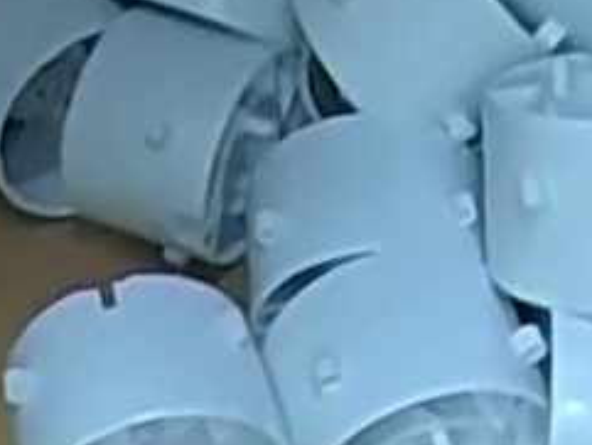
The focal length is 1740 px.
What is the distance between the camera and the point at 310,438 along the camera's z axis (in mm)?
309

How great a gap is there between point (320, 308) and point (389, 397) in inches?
1.08

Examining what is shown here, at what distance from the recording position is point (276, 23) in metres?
0.364

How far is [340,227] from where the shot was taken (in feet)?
1.074

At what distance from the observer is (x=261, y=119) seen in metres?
0.367

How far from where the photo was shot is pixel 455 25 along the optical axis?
33.2cm

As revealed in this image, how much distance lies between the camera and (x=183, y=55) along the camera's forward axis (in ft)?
1.185

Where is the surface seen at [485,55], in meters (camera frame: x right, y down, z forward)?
(0.035, -0.031, 0.333)

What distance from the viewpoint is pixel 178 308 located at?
12.45 inches

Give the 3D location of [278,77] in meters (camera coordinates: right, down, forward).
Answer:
(-0.004, -0.030, 0.368)

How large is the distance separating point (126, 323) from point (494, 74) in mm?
84

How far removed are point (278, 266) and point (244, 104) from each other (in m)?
0.044

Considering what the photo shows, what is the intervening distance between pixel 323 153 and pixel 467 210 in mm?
32

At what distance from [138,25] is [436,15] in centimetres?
6.9

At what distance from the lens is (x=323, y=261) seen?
324mm

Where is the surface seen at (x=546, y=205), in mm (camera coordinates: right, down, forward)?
(42, -3, 302)

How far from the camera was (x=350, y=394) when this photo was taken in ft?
1.002

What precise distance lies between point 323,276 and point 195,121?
48mm
